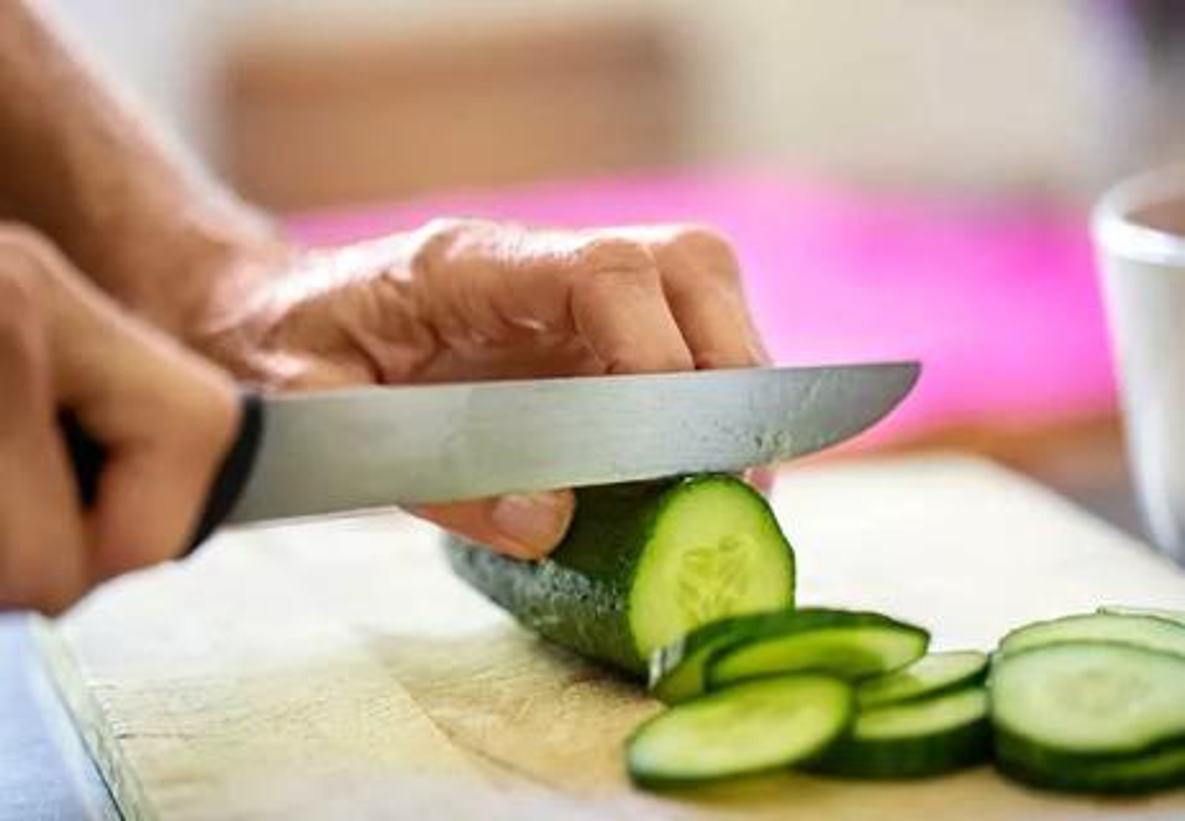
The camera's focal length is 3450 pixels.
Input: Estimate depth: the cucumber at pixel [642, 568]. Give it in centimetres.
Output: About 87 cm.
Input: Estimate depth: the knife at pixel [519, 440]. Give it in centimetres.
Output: About 86 cm.
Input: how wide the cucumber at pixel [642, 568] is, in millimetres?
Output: About 48 mm.
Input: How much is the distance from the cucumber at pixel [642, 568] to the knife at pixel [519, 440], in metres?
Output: About 0.05 m.
